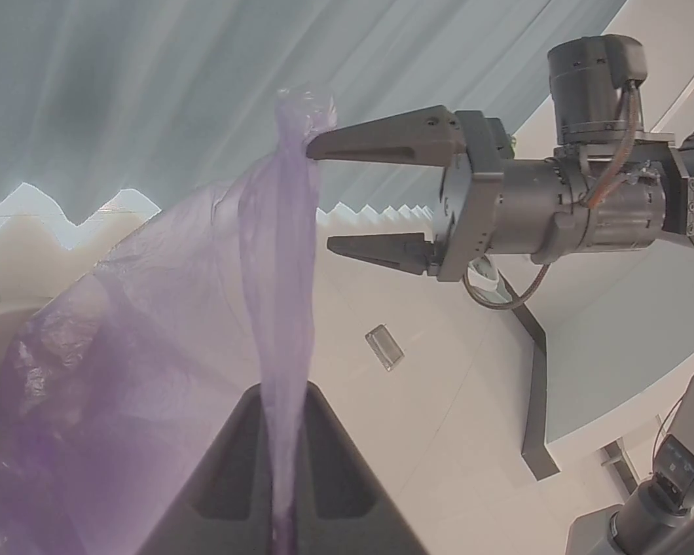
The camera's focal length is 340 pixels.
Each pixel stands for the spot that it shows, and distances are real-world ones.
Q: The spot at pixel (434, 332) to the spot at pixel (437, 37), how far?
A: About 895 mm apart.
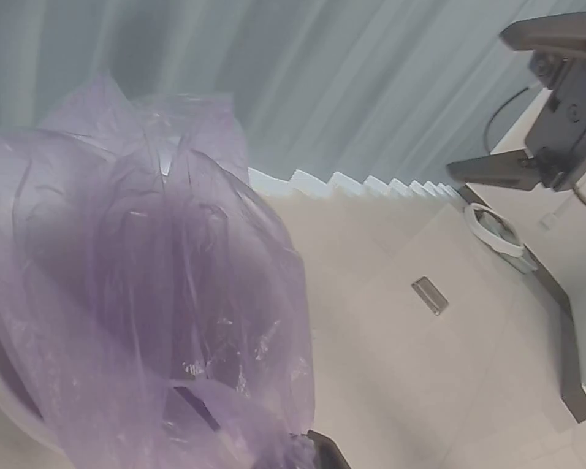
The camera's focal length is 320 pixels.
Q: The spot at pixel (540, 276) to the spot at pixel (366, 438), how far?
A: About 1800 mm apart.
